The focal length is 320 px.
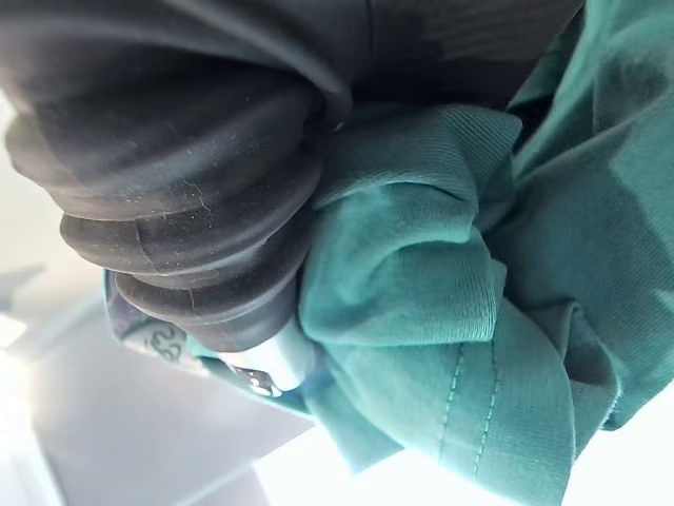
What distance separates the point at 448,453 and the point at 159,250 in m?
0.08

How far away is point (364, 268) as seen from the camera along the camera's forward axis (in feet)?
0.24

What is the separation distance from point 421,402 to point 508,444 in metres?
0.02

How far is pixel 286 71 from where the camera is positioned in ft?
0.21

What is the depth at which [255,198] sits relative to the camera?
6.0cm

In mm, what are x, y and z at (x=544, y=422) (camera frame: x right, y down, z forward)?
(46, 33, 68)

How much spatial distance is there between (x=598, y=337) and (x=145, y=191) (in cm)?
10.6

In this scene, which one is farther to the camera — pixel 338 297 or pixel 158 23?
pixel 338 297

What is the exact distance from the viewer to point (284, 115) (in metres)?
0.06

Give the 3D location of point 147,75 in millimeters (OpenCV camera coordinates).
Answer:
(-34, -36, 60)

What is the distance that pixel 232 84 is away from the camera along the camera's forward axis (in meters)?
0.06

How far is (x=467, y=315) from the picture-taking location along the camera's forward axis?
71 millimetres

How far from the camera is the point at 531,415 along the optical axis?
0.225 ft

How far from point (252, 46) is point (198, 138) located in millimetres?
24

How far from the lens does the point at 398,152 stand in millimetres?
68

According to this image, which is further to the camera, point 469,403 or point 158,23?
point 469,403

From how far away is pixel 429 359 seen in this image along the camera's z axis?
0.08 m

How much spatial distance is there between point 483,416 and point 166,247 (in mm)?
75

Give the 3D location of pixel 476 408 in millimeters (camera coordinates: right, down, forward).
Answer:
(33, 31, 72)
